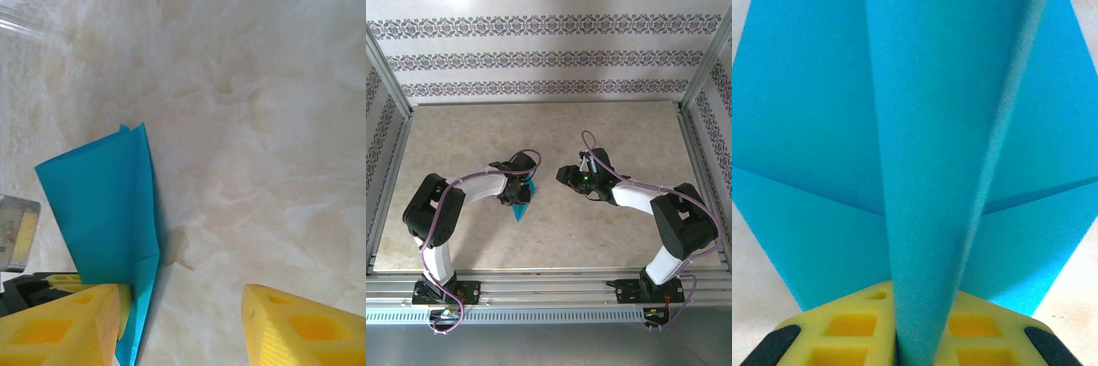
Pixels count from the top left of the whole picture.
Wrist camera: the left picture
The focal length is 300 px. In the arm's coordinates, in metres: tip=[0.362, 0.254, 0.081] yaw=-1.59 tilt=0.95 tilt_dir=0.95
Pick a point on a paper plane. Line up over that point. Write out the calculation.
Paper plane: at (107, 213)
Spot straight below the gripper: (296, 263)
Gap right in the image ≈ -0.126 m
Gap up in the image ≈ 0.020 m
Image right, in the arm's axes = (cos(yaw), sin(yaw)) = (cos(-1.59), sin(-1.59)) = (-0.019, -1.000)
Image up, in the arm's axes = (-sin(yaw), cos(yaw)) = (1.000, -0.019)
Move = gap right × image right + gap up × image up = -0.126 × (-0.019, -1.000) + 0.020 × (1.000, -0.019) = (0.022, 0.126) m
Goal = tip + move = (0.362, 0.254) + (0.022, 0.126) = (0.384, 0.380) m
Distance to move = √(0.022² + 0.126²) = 0.128 m
Lined up before the move (within 0.02 m)? 0.128 ≥ 0.02, so no
